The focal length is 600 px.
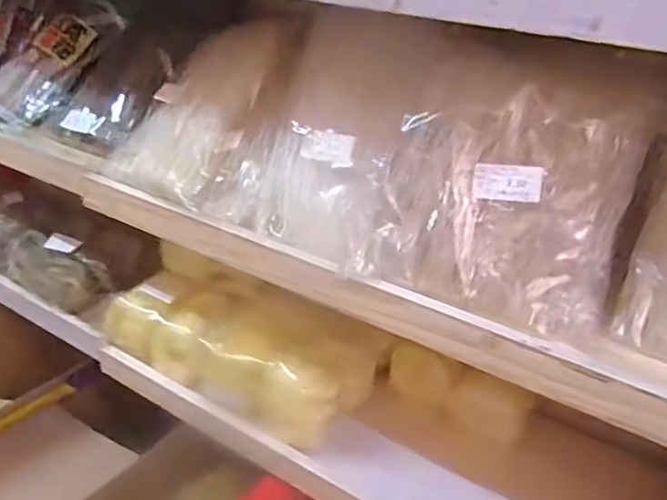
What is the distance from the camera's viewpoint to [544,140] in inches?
20.17

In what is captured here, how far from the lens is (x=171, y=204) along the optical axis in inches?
26.36

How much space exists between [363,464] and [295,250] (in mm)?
360

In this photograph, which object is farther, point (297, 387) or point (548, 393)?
point (297, 387)

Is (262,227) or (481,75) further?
(262,227)

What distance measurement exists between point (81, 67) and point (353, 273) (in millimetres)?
586

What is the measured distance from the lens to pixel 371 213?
56.2 centimetres

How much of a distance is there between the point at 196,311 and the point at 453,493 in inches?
16.38

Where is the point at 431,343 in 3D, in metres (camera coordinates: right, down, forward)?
(0.088, 0.085, 0.541)

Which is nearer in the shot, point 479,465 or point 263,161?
point 263,161

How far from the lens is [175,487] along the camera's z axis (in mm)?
718

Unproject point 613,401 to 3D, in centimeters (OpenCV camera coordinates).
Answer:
(22.2, 12.1, 47.4)

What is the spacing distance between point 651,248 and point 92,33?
2.660 feet

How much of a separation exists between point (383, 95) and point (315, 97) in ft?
0.29

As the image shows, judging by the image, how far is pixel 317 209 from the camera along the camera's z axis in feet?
1.99

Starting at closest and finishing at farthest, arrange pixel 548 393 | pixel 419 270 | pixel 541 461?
pixel 548 393
pixel 419 270
pixel 541 461

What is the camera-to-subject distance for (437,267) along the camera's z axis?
552mm

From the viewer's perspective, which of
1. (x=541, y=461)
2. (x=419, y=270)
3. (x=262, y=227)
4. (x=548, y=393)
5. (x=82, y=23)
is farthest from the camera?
(x=82, y=23)

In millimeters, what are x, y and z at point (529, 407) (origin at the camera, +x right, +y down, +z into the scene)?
(254, 204, 773)

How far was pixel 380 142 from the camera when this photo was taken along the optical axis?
583 mm

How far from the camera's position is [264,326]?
0.81m

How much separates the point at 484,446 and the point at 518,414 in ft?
0.20

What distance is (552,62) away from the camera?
20.41 inches
